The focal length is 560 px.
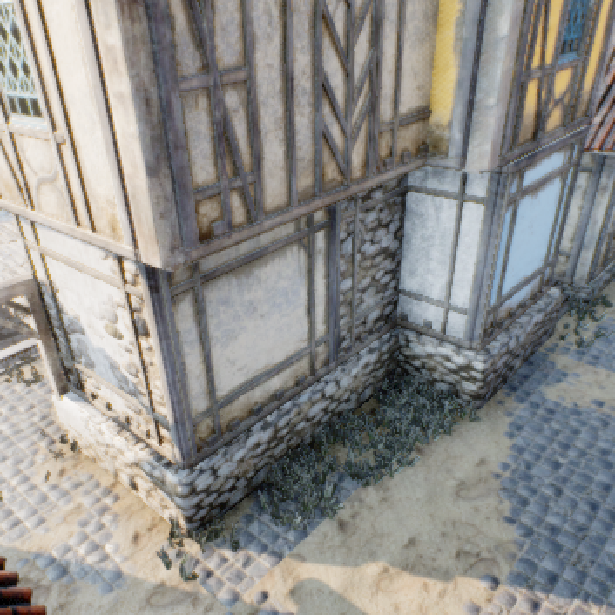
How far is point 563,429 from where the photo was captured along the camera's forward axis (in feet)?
30.0

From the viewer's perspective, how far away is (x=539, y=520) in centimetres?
746

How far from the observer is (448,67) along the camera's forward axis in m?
7.61

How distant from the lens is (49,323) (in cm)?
814

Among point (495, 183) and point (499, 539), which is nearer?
point (499, 539)

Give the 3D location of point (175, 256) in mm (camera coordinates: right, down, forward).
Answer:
(-1257, -443, 5277)

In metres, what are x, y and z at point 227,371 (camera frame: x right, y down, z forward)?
(-1.05, 0.87, 7.12)

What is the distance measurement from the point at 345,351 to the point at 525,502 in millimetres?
3472

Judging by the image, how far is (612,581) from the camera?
6607 mm

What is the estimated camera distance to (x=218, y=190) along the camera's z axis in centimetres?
540

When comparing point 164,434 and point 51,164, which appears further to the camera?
point 164,434

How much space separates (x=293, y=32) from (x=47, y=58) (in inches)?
88.8

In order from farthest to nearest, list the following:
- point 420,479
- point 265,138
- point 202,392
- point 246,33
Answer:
1. point 420,479
2. point 202,392
3. point 265,138
4. point 246,33

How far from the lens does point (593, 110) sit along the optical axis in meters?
10.4

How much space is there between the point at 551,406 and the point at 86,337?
25.1 ft

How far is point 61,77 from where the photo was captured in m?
5.12

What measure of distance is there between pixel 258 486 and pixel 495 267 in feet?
16.1

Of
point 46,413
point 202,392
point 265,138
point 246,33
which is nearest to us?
point 246,33

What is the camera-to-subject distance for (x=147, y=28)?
14.8ft

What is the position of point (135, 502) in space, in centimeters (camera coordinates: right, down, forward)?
(-255, 289, 777)

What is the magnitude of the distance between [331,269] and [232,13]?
384cm

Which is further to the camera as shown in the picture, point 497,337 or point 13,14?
point 497,337

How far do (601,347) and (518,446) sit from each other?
3.84 metres
